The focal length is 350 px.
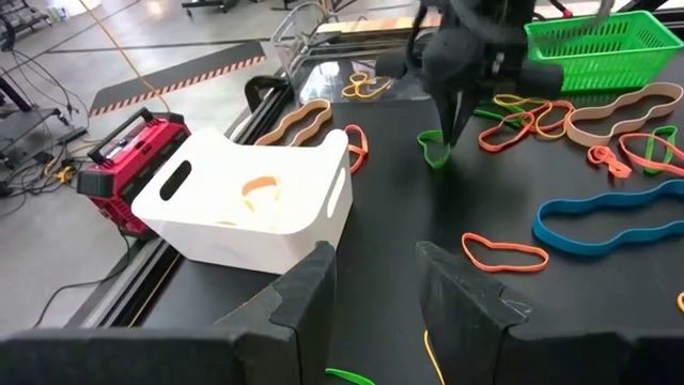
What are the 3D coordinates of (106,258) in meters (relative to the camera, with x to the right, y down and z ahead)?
(-1.117, 0.292, 1.604)

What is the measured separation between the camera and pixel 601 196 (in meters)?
0.322

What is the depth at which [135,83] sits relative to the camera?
9.834 feet

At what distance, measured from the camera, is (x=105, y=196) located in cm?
137.2

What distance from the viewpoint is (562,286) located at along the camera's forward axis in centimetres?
28.4

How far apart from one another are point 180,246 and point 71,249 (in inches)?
70.78

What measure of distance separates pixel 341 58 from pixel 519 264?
0.484 metres

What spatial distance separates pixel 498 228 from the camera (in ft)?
1.098

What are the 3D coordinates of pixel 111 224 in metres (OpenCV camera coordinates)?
(-1.201, 0.145, 1.765)

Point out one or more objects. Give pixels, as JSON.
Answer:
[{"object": "orange band", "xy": [259, 190]}, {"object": "blue band", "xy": [599, 218]}]

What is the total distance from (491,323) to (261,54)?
3.216 m

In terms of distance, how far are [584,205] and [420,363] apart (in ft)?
0.706

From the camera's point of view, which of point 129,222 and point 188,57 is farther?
point 188,57

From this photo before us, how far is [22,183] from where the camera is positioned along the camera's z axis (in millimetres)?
2206

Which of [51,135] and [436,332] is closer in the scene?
[436,332]

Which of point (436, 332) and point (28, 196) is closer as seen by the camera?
point (436, 332)

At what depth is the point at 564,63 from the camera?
0.428 meters

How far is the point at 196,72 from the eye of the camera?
9.639 ft
